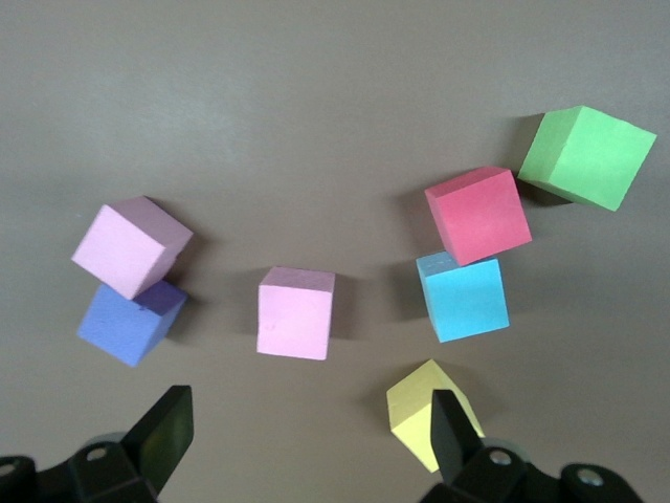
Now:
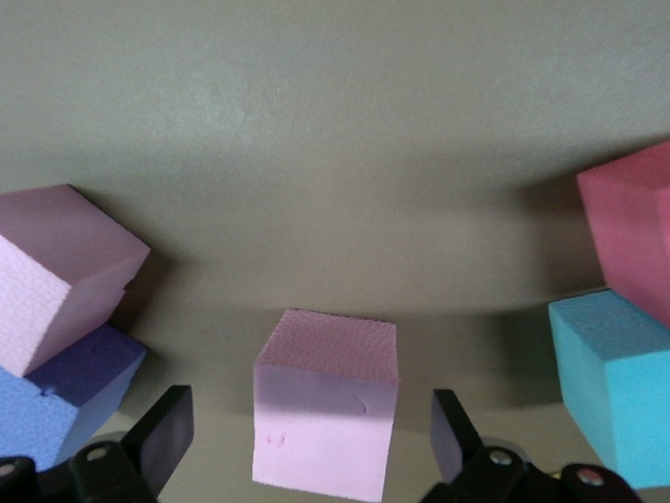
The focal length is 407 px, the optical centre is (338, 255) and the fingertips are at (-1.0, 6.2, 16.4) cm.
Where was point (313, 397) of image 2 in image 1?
[289, 301]
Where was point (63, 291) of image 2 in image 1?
[159, 250]
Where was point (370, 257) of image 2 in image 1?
[319, 235]
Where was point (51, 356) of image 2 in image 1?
[145, 289]
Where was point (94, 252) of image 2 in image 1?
[167, 232]
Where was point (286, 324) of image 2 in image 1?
[273, 271]
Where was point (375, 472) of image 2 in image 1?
[321, 341]
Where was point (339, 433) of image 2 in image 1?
[303, 320]
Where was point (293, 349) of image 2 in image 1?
[278, 279]
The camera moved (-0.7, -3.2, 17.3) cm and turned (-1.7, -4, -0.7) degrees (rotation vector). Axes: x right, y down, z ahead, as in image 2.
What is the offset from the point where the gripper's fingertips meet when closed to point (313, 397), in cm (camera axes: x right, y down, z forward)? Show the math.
Same point in image 1: (289, 301)
Lens distortion: small
Corrected for the turn = (289, 301) rotated by (1.7, 4, 0.7) degrees = (317, 288)
Disparity in y = 288 - 397 = -109 px
Pixels from centre = 288 - 255 = 33 px
Depth = (focal length * move down - pixels from centre * move ahead) / disparity = (407 * (-3.2) - 33 * 17.3) / (-109) = (-1302.4 - 570.9) / (-109) = -1873.3 / (-109) = 17.2 cm
Right of the camera = (x - centre x) * depth / focal length = (313 - 338) * 17.2 / 407 = -1.1 cm
Down from the camera = (y - centre y) * depth / focal length = (397 - 255) * 17.2 / 407 = 6.0 cm
Offset = (right, down, depth) - fingertips = (-1.1, 6.0, 17.2) - (-1.0, 6.2, 16.4) = (-0.1, -0.2, 0.8) cm
Between the fingers? maybe
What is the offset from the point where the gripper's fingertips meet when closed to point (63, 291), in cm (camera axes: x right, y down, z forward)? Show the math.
Same point in image 1: (159, 250)
Lens distortion: small
Corrected for the turn = (159, 250) rotated by (1.7, 4, 0.7) degrees = (192, 236)
Disparity in x = 192 - 63 = 129 px
Pixels from centre = 192 - 338 = -146 px
Depth = (focal length * move right - pixels from centre * move ahead) / disparity = (407 * (-0.7) - (-146) * 17.3) / 129 = (-284.9 - (-2525.8)) / 129 = 2240.9 / 129 = 17.4 cm
Right of the camera ~ -11.9 cm
Down from the camera ~ 1.6 cm
Offset = (right, down, depth) - fingertips = (-11.9, 1.6, 17.4) - (-1.0, 6.2, 16.4) = (-10.9, -4.6, 1.0) cm
Between the fingers? no
